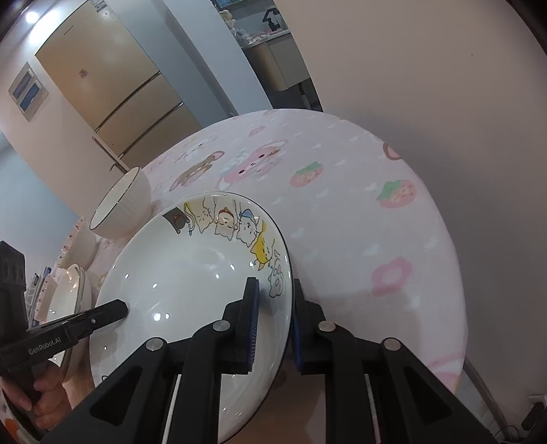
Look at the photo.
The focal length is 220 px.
Say the depth of the surface at <381, 229>.
A) 143 mm
B) 209 mm
A
From the camera's point of view, which is nearer: the surface at <311, 103> or the surface at <366, 331>?
A) the surface at <311, 103>
B) the surface at <366, 331>
B
How far is the surface at <351, 305> from where the picture was taken?
A) 222 mm
B) 121 mm
B
Give me the range from the camera to the surface at <256, 183>.
A) 61 mm
B) 120 mm
C) 236 mm
D) 31 mm
C
So how far is the surface at <381, 229> from the surface at <281, 164>?
A) 15 mm
B) 31 mm
C) 65 mm
D) 137 mm
D
Which has more distance from the camera: the surface at <180, 82> or the surface at <281, 164>?
A) the surface at <180, 82>
B) the surface at <281, 164>
A
